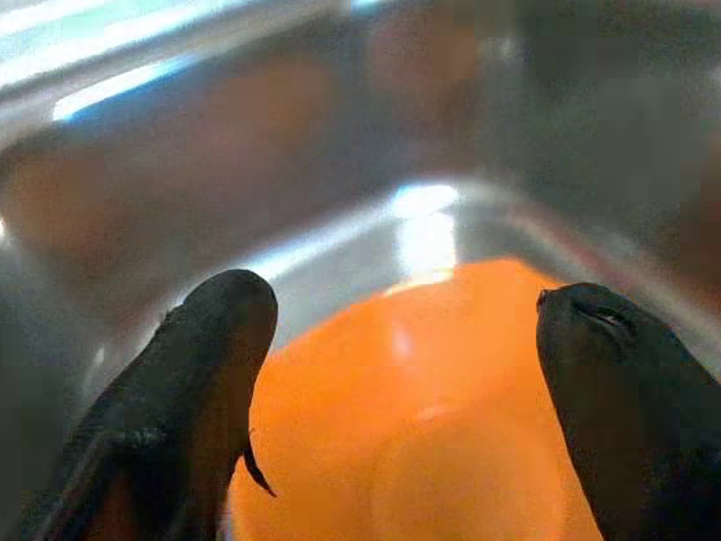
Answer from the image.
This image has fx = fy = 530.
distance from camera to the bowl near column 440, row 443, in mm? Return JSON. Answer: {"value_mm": 277}
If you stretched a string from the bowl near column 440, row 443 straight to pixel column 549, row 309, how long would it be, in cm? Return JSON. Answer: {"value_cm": 20.1}
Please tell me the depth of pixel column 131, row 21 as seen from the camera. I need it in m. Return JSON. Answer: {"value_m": 0.303}
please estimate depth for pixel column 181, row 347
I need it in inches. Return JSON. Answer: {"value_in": 2.8}
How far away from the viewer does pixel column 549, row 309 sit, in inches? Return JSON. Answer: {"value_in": 3.7}
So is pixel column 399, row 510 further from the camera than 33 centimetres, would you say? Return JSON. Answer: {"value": false}
